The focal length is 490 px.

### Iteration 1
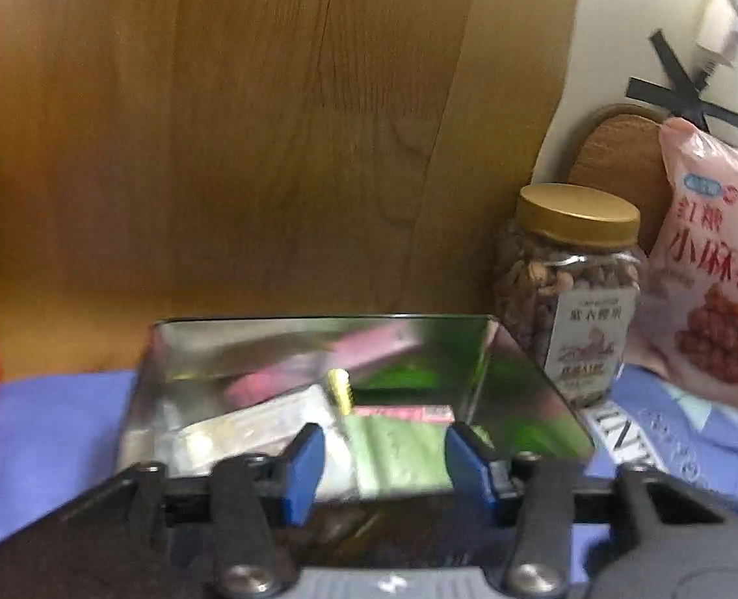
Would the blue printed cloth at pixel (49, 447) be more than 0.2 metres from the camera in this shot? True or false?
true
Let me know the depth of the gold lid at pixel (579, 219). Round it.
0.29 metres
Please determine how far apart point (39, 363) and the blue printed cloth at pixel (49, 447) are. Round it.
0.09 metres

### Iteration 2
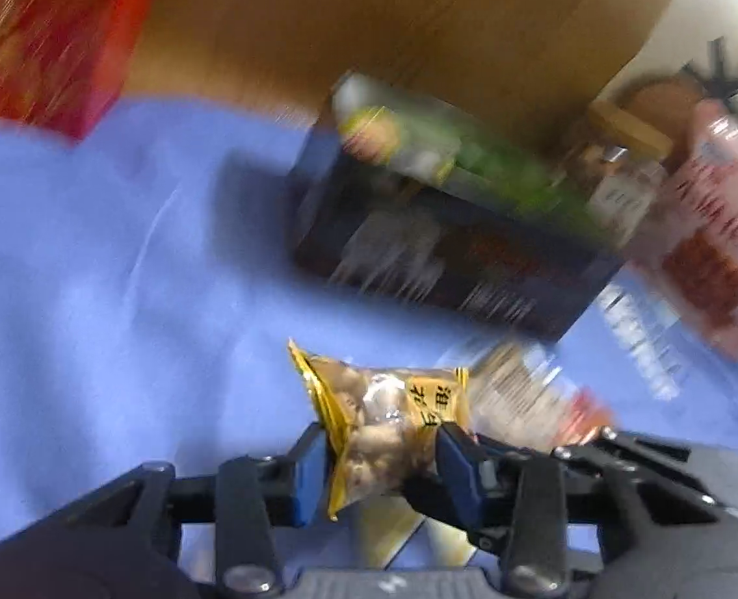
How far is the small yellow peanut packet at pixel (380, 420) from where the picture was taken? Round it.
0.14 metres
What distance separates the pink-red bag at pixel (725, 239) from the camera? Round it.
0.42 metres
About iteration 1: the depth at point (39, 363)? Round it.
0.31 metres
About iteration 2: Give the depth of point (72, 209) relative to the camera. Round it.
0.22 metres
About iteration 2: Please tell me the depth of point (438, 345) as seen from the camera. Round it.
0.27 metres
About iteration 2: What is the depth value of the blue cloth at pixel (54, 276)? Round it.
0.19 metres
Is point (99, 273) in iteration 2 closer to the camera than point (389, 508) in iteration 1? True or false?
false
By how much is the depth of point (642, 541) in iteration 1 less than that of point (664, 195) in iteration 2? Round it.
0.42 metres
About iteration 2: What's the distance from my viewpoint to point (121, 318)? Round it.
0.19 metres
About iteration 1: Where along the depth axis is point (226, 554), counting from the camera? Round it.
0.06 metres
